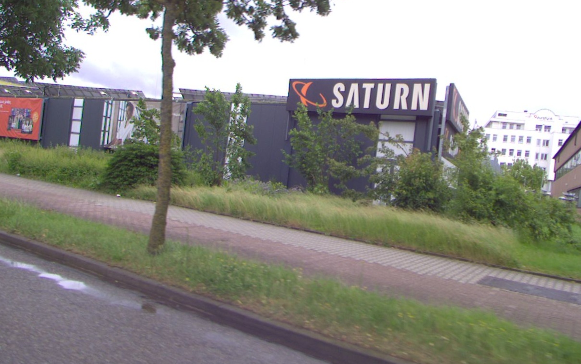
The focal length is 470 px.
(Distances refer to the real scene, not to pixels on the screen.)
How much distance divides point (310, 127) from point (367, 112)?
390 centimetres

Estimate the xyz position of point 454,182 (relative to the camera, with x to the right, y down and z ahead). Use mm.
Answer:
(5139, -1, 14702)

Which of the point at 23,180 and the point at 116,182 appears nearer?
the point at 116,182

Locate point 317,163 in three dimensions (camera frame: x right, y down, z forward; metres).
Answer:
(1.24, -0.80, 21.70)

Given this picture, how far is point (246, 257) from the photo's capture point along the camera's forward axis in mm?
7803

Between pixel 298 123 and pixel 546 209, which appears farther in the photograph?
pixel 298 123

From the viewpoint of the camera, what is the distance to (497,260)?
10.0 m

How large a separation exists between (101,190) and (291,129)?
8.33 metres

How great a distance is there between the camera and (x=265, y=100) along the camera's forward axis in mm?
32306

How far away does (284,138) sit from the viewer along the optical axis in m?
26.5

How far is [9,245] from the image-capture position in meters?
7.88

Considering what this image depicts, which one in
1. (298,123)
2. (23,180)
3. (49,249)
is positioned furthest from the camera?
(298,123)

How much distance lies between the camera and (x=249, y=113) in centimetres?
2455

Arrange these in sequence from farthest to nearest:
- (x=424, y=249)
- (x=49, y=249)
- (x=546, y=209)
(x=546, y=209) > (x=424, y=249) > (x=49, y=249)

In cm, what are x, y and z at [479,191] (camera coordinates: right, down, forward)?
(551, 25, 1365)

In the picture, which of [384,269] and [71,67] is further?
[71,67]

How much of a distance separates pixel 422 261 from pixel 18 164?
60.1 ft

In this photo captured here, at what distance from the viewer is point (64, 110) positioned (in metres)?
37.8

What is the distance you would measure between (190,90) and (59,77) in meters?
20.4

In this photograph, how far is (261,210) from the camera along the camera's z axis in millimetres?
13734

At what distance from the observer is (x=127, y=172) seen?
665 inches

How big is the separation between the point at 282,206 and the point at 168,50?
6.99 metres

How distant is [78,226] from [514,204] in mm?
12218
